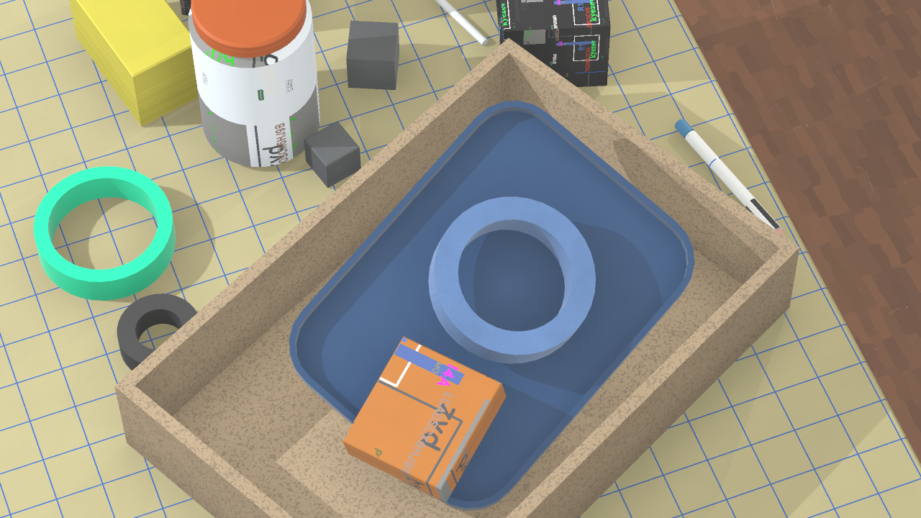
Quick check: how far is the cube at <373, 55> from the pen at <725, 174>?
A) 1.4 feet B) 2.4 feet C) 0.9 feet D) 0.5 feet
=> C
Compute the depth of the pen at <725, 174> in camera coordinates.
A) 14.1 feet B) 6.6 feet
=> B
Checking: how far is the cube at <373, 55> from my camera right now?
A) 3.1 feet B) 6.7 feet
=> B
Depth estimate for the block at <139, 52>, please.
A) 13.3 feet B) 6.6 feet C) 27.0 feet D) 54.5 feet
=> B
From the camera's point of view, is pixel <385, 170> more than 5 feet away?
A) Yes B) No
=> A
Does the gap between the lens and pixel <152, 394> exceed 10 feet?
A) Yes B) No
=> B
